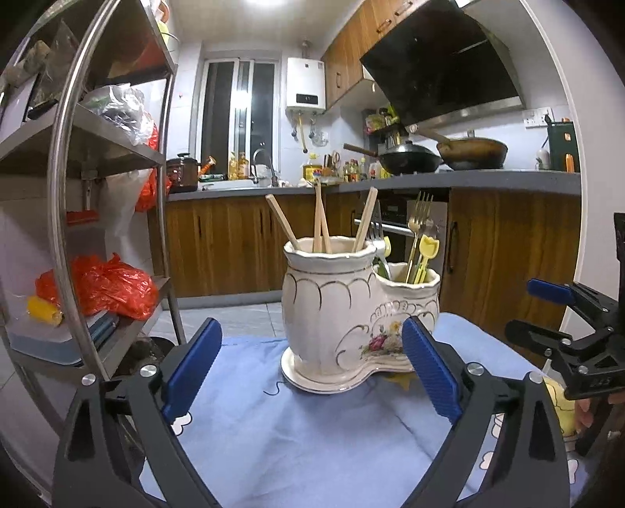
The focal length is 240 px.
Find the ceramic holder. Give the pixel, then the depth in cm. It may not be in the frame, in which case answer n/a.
(351,312), 18.8 cm
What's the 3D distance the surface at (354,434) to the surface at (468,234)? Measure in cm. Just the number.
57.7
